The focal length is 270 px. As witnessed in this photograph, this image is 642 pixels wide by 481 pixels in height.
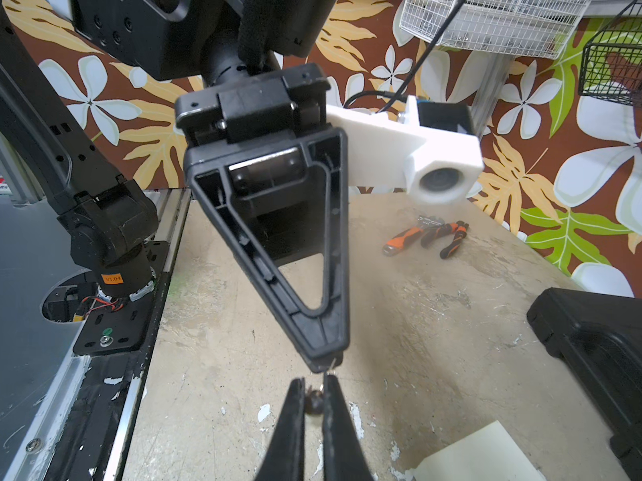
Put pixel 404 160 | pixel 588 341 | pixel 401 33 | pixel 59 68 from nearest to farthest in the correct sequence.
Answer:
pixel 404 160 → pixel 588 341 → pixel 59 68 → pixel 401 33

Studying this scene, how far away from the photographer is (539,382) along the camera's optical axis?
0.349 metres

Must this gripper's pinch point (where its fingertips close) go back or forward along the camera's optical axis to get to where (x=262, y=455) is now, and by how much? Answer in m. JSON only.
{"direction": "back", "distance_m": 0.033}

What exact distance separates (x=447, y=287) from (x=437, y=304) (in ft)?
0.162

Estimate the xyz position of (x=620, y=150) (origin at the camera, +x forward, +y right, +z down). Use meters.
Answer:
(0.479, 0.507, -0.142)

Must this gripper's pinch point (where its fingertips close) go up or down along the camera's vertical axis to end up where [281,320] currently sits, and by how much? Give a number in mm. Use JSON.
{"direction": "up", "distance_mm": 24}

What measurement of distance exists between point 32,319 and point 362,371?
422mm

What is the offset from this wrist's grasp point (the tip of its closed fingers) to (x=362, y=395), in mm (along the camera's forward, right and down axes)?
(215, 50, 115)

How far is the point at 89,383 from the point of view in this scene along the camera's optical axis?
284mm

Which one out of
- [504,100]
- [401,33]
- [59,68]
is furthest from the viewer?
[504,100]

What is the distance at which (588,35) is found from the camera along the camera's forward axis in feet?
1.667

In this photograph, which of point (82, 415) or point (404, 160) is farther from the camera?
point (82, 415)

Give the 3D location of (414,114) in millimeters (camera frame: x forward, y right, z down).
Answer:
(146, 50, -63)

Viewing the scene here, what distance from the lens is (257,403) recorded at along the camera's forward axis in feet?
0.956

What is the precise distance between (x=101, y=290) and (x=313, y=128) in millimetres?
390

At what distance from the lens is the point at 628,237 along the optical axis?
47.7 cm

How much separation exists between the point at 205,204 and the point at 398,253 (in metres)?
0.465

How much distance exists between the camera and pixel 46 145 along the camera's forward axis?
0.245m

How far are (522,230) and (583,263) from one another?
129mm

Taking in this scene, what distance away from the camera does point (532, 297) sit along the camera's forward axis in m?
0.470

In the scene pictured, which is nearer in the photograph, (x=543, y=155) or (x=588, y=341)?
(x=588, y=341)

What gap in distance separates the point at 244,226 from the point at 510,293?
1.698 ft

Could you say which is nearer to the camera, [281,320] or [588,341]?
[281,320]

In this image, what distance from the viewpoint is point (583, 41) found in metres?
0.515

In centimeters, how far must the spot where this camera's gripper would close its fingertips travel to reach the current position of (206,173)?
8.4

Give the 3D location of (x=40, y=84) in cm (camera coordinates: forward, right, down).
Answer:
(24.6, -26.8, -13.9)

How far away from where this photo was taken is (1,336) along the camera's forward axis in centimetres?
30.8
